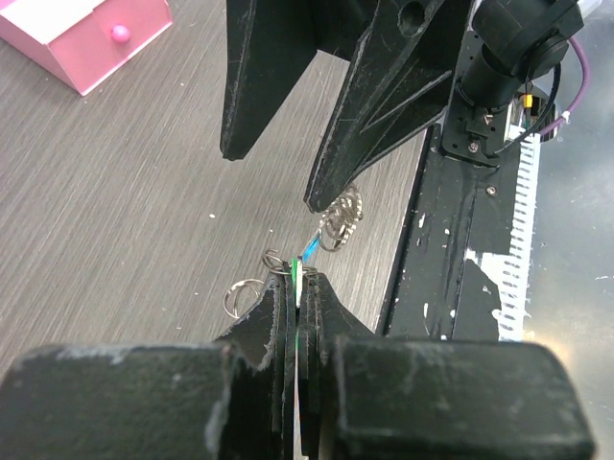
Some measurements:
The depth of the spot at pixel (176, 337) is 13.4 in.
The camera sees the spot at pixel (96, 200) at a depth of 15.0 in.
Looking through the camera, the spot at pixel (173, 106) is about 16.8 in away.
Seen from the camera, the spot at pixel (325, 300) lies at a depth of 4.2 in.
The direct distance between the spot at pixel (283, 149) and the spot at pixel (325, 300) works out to 13.1 in.
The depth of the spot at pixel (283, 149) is 16.5 in.
